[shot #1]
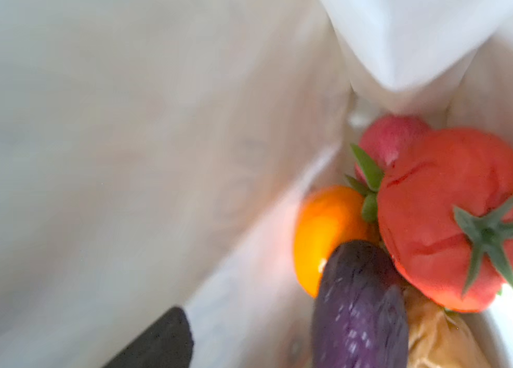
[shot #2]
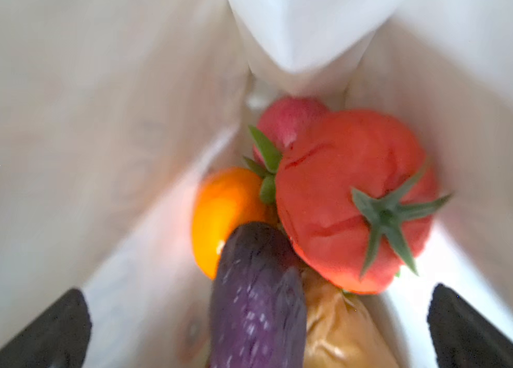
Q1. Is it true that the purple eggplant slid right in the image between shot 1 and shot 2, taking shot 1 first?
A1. No

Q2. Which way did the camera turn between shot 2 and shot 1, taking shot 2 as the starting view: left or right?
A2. Left

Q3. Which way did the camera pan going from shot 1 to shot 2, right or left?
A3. Right

